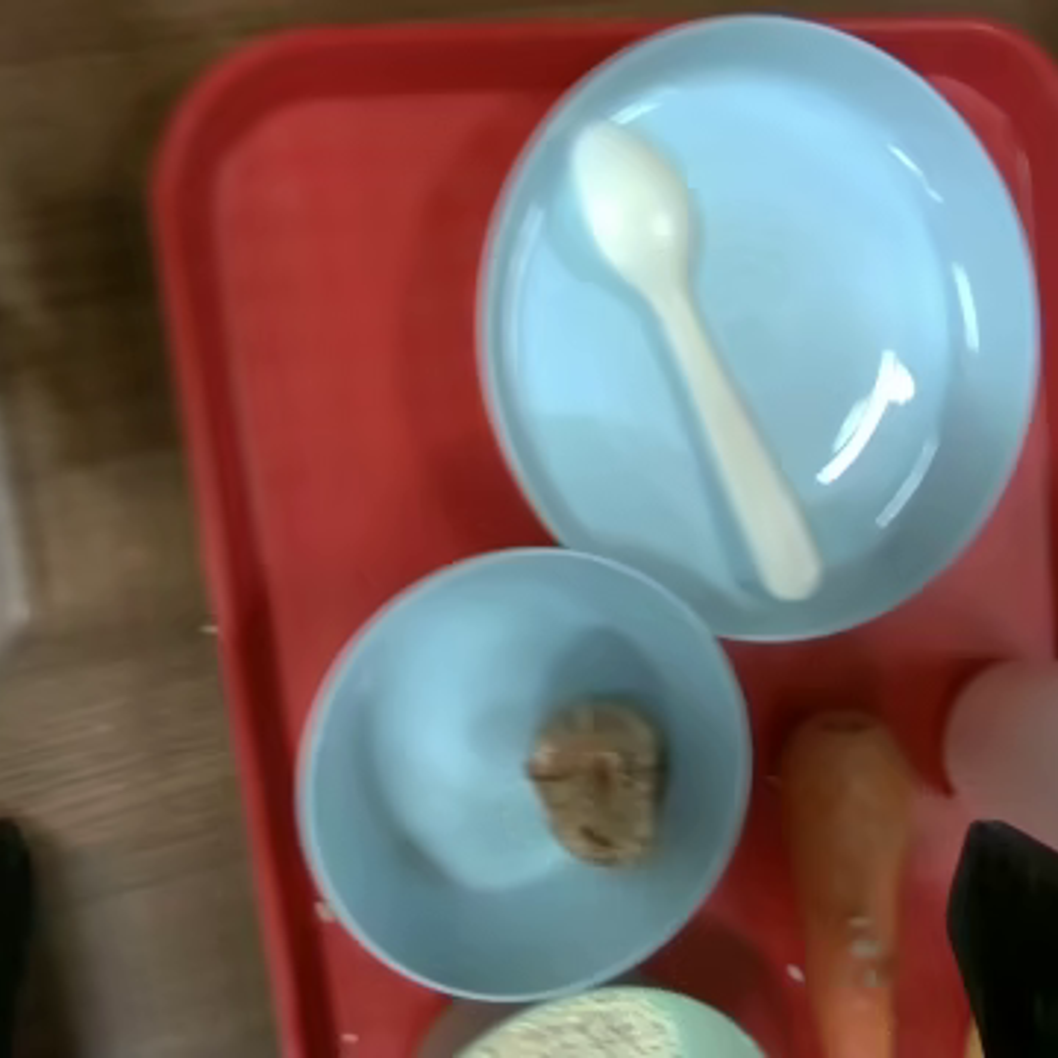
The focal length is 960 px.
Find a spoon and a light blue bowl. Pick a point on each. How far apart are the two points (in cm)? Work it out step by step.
Spoon: at (633, 195), depth ≈ 27.8 cm
Light blue bowl: at (530, 630), depth ≈ 28.6 cm
Gap across the image ≈ 13.1 cm
Depth gap = 28.6 - 27.8 = 0.8 cm
Straight-line distance = √(gap across the image² + depth gap²) = √(13.1² + 0.8²) = 13.1 cm
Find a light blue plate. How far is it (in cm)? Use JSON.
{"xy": [862, 248], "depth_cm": 30.3}
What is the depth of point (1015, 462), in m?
0.332
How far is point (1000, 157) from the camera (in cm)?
32.4
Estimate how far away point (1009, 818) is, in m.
0.299
